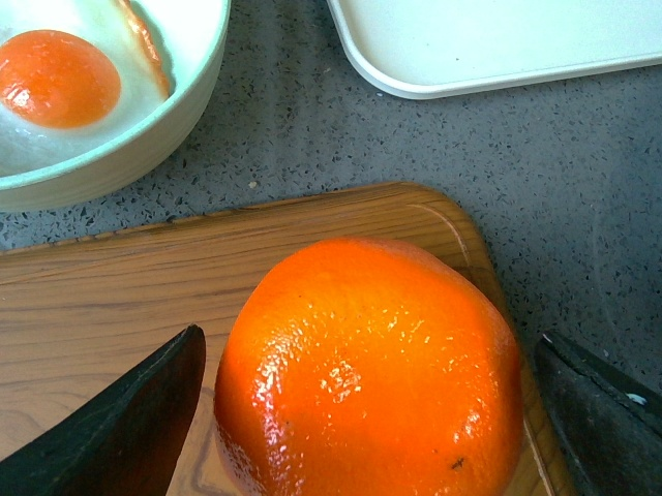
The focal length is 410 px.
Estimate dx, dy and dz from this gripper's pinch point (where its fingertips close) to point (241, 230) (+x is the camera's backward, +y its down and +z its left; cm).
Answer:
(-4.5, -2.9, 4.0)

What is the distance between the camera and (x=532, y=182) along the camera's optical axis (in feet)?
0.610

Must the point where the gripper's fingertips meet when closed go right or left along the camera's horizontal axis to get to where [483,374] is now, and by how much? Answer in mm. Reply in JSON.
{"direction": "right", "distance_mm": 20}

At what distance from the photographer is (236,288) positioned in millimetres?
140

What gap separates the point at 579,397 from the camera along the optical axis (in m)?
0.084

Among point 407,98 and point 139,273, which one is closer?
point 139,273

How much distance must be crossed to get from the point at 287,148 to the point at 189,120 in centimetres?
5.1

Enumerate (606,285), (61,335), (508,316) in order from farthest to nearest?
(606,285) → (508,316) → (61,335)

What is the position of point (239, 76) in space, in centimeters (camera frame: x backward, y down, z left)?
(-17.9, -7.7, 4.0)

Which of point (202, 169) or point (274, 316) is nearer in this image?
point (274, 316)

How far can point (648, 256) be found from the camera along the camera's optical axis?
0.183 meters

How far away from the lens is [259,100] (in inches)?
6.96

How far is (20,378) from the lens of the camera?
12.3 centimetres

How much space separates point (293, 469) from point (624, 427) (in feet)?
0.197

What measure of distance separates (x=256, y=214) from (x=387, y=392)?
0.092 m

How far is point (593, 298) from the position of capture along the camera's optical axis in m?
0.172

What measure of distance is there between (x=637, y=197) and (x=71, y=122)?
238 mm

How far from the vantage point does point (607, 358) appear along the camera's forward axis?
0.165 m

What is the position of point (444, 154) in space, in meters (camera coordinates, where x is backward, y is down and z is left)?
(-0.183, -0.044, -0.051)

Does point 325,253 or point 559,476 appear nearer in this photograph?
point 325,253

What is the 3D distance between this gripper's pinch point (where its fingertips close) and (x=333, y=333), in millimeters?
25

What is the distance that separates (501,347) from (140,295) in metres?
0.110

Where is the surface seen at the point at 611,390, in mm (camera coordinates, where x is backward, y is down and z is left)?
(-76, 25, -52)

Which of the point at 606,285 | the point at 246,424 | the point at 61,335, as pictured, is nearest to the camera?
the point at 246,424

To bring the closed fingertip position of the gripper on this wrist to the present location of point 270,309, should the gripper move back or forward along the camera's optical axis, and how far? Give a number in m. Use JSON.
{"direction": "back", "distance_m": 0.017}

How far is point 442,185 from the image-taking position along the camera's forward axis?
0.582ft
